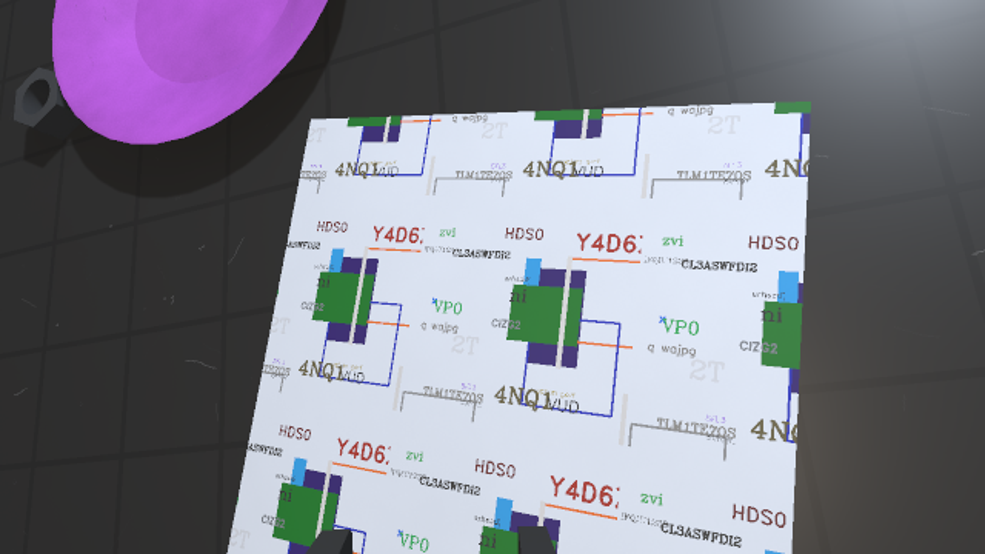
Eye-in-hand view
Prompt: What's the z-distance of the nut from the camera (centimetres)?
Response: 33.6

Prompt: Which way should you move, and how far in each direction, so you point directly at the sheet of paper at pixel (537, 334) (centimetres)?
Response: 2.9 to the right and 1.4 up

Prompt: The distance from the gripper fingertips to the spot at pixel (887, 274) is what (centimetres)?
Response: 16.9

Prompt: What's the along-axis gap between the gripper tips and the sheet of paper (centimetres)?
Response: 12.2

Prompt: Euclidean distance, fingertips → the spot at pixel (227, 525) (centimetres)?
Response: 18.7

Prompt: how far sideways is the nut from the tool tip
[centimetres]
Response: 22.2 to the left

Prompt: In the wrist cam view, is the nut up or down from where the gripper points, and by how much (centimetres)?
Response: 10.9 up

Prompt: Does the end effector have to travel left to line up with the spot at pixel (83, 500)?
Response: yes

